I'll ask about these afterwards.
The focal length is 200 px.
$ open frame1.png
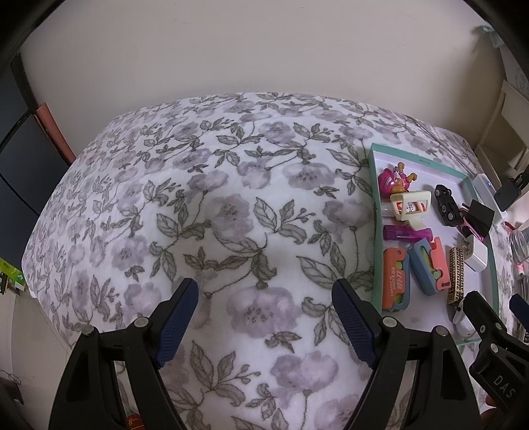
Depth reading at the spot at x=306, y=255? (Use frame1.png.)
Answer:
8.9 in.
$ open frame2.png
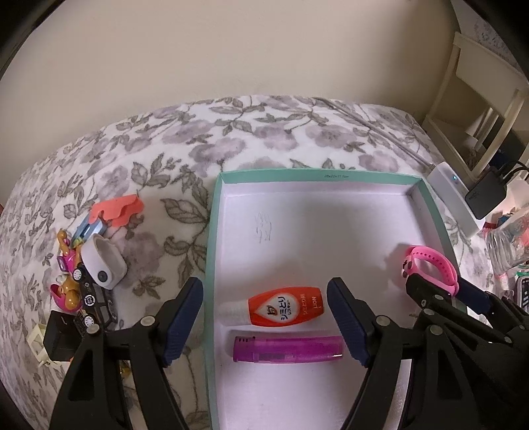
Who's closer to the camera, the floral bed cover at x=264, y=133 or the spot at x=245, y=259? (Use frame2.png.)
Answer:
The spot at x=245, y=259.
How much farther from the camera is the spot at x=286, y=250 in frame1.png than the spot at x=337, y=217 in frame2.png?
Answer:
1.8 in.
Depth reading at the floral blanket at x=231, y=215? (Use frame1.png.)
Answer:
10.4 in.
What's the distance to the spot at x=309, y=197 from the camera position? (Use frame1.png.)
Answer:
10.5 in.
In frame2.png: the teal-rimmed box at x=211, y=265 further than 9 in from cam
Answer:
No.
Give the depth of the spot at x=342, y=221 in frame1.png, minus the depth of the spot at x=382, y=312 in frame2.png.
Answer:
4.0 in.
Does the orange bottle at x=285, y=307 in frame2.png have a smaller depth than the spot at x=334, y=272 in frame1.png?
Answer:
Yes.
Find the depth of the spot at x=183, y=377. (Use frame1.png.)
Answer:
6.4 in.
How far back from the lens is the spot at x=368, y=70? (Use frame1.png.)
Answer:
13.1 in.
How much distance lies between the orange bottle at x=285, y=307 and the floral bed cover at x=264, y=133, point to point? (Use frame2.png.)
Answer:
8.6 in.
